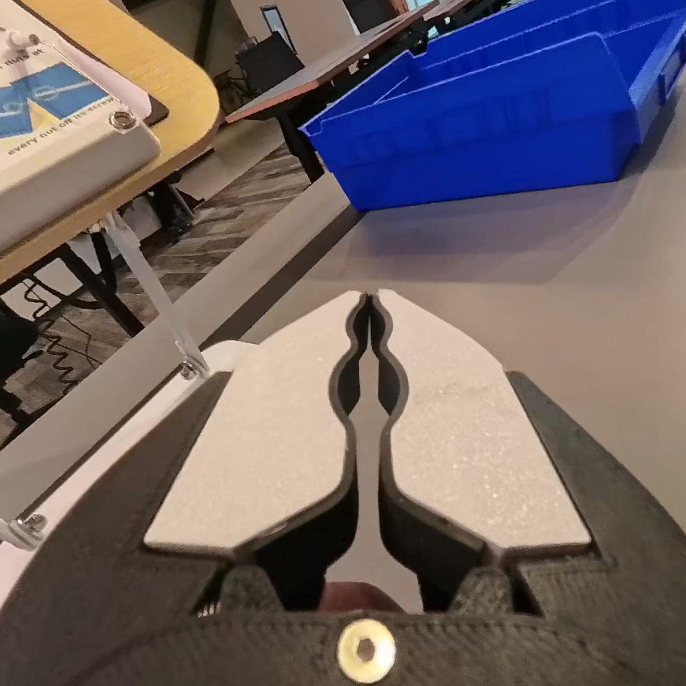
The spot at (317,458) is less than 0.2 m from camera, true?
Yes.
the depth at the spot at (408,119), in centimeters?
37.0 cm.
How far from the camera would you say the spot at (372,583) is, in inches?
7.3 in.
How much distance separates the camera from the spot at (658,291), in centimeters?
22.5 cm.
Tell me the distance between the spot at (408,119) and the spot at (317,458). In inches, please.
14.3 in.
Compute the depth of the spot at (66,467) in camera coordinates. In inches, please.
14.6 in.
